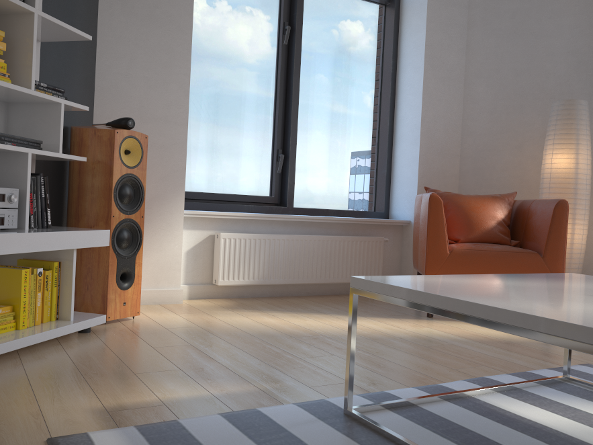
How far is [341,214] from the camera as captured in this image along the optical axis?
486 centimetres

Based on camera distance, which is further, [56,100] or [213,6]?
[213,6]

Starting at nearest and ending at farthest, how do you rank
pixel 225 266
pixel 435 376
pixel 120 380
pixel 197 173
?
pixel 120 380
pixel 435 376
pixel 225 266
pixel 197 173

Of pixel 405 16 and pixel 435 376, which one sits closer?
pixel 435 376

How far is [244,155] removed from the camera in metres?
4.54

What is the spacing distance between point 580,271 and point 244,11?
3161 millimetres

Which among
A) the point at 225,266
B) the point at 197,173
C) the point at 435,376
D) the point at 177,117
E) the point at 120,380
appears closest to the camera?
the point at 120,380

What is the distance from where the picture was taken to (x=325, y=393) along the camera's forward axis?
2.11 m

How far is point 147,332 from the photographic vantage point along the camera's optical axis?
295 cm

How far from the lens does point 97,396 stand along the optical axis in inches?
77.0

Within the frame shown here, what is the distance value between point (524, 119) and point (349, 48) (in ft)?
5.11

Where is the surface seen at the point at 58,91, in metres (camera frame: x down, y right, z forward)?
(-0.61, -1.12, 2.79)

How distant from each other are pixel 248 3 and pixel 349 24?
36.8 inches

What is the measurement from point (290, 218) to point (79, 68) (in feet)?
5.69

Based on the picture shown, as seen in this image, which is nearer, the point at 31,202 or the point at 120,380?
the point at 120,380

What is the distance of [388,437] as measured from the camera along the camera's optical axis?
1685 millimetres

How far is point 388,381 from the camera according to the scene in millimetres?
2307

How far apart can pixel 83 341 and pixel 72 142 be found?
1.10 meters

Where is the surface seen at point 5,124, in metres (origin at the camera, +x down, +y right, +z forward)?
(-0.47, -1.38, 2.82)

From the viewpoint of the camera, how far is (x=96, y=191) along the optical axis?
3057 mm

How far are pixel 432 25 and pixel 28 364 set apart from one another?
3933 millimetres

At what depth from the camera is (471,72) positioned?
499 cm

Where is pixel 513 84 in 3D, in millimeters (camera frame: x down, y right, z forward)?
(-1138, 1789, 4914)
